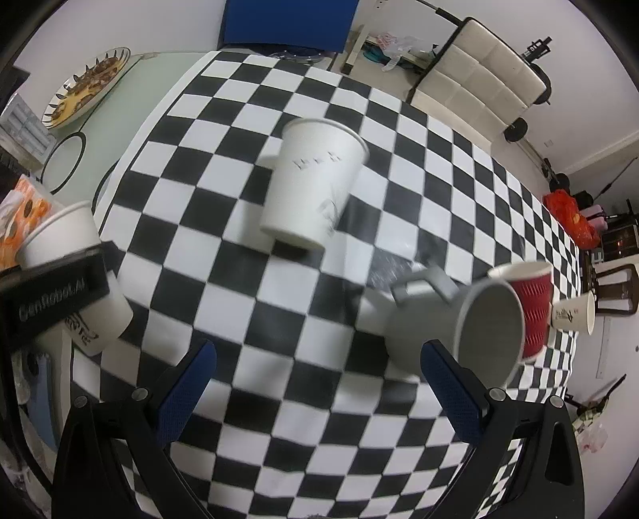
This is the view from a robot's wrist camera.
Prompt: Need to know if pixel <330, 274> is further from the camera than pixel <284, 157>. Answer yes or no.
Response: Yes.

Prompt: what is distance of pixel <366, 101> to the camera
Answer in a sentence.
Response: The depth is 26.2 centimeters.

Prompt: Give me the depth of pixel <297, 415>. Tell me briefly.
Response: Estimated at 19.4 centimeters.

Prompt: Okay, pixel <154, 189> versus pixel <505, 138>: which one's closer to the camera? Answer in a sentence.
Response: It's pixel <154, 189>.

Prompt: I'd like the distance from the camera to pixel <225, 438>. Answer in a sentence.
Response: The camera is 17.6 centimeters from pixel <225, 438>.

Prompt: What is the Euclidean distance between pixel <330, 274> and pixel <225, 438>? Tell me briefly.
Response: Estimated: 18.4 centimeters.

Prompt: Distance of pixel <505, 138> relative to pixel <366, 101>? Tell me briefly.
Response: 237.4 centimeters or so.

